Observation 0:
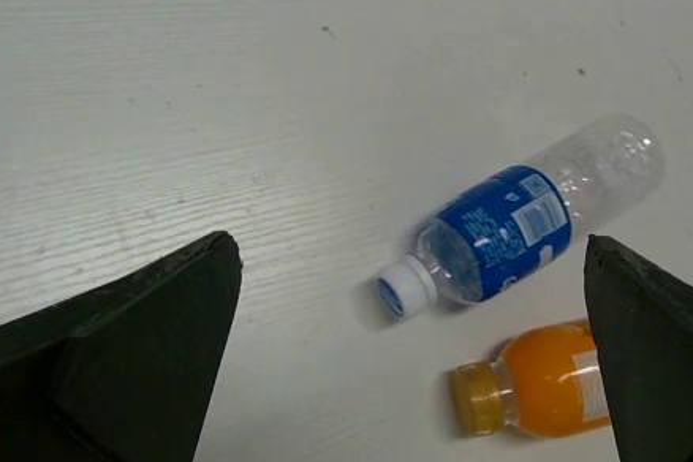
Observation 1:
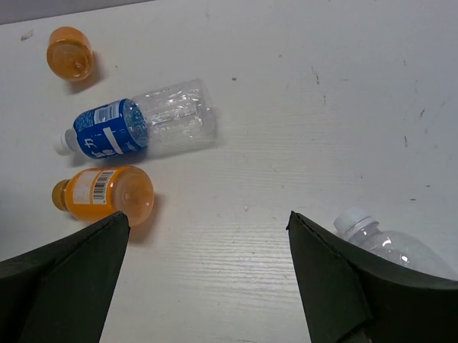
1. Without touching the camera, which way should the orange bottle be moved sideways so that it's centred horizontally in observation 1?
Right
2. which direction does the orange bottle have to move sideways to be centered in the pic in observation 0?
Left
